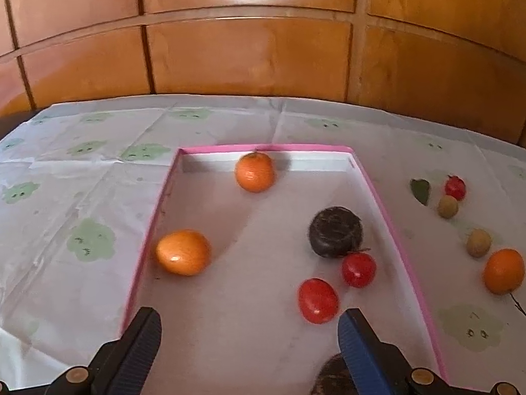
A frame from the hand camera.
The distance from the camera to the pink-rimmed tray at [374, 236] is 26 cm.
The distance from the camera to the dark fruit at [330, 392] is 15 cm.
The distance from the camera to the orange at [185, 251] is 22 cm.
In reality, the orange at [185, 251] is 4 cm wide.
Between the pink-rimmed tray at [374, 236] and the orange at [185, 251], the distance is 16 cm.
